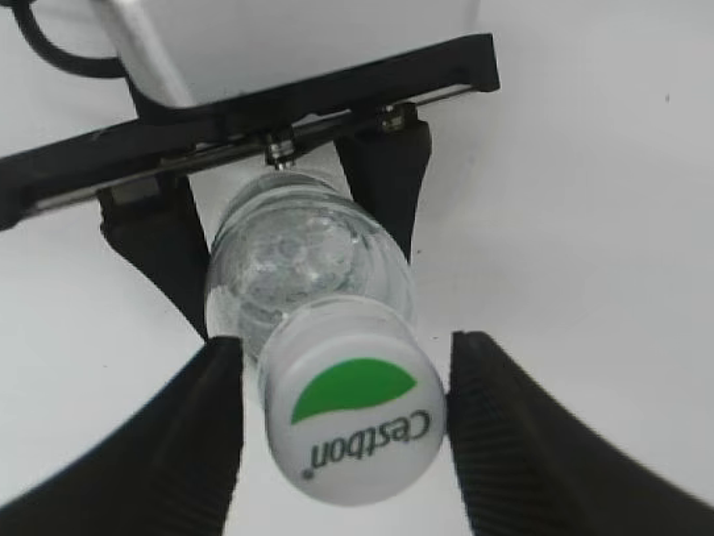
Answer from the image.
Point (571, 28) closer than 0.13 m to the lens?
=> nope
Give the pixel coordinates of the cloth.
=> can't see any cloth
